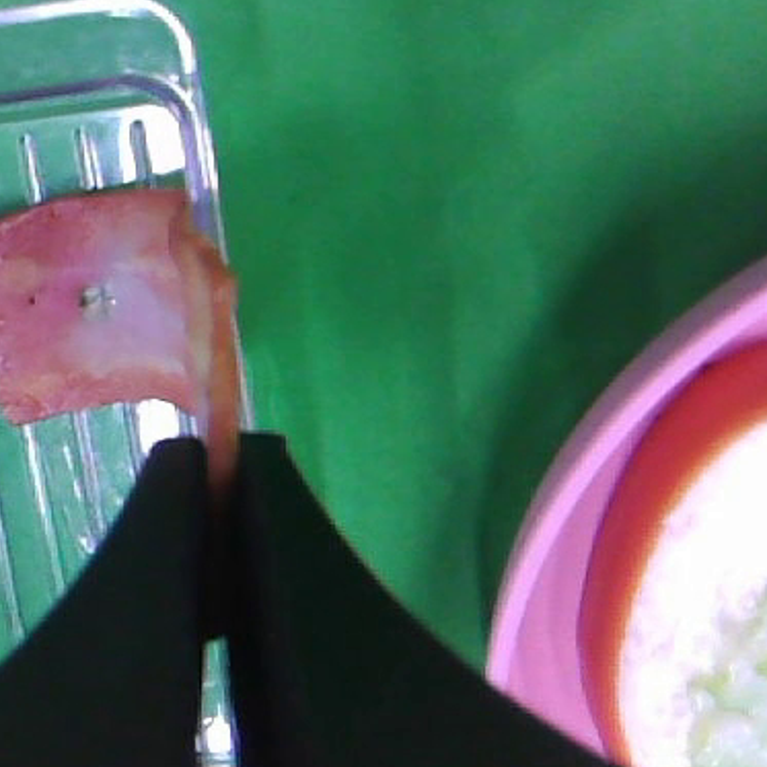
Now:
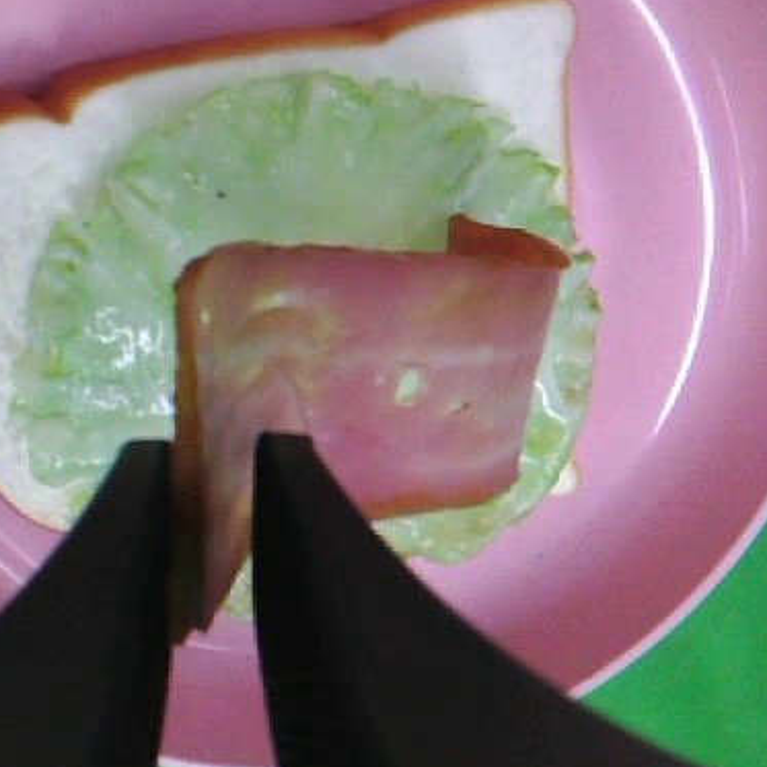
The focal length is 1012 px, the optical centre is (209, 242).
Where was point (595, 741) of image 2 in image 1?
on the gripper
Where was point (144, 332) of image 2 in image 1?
out of view
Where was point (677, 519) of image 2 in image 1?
out of view
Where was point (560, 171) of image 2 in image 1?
out of view
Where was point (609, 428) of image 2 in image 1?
out of view
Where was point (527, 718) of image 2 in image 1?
on the gripper
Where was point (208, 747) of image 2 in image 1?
out of view
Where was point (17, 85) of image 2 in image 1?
out of view
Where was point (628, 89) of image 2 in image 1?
out of view
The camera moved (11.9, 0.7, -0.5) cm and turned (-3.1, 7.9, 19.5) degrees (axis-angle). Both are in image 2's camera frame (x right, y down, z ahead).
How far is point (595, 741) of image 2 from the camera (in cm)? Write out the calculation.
Same point in image 1: it moves with the camera, so can't triangulate
Estimated depth ≈ 6.2 cm
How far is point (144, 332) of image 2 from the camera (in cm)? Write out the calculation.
Same point in image 1: out of view, so can't triangulate
Estimated depth ≈ 19.6 cm
